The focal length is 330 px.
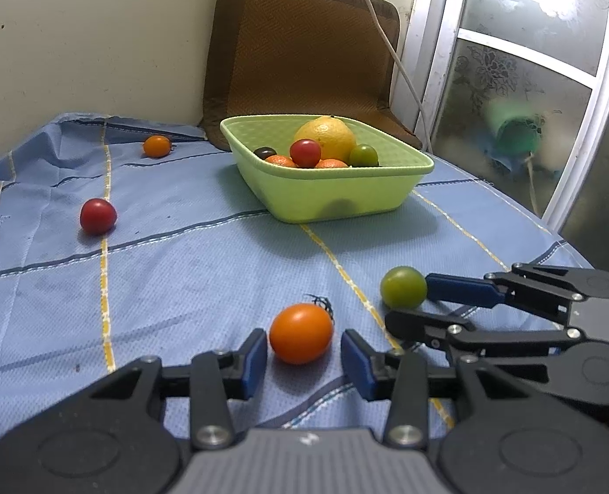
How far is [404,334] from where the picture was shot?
0.570 feet

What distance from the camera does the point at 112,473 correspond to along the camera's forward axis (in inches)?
1.61

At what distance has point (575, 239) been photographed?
410 millimetres

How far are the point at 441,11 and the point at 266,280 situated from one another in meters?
0.660

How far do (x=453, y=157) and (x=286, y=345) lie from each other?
0.624 m

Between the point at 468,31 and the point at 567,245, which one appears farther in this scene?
the point at 468,31

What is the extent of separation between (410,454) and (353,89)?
60.8 cm

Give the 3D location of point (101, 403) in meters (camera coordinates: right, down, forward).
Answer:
(-0.048, 0.036, 0.060)

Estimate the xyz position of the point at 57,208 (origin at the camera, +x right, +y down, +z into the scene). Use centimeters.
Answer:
(-22.9, -3.9, 23.9)

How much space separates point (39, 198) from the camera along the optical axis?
0.249m

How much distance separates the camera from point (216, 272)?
20.4cm

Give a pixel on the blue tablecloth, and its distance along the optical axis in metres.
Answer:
(169, 267), 0.201 metres

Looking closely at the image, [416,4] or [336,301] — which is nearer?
[336,301]

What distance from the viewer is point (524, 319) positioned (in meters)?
0.209

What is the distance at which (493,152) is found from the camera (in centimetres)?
54.1

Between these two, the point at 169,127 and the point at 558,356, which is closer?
the point at 558,356

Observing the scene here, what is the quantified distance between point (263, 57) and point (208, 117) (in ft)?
0.405

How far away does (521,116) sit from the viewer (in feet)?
1.523
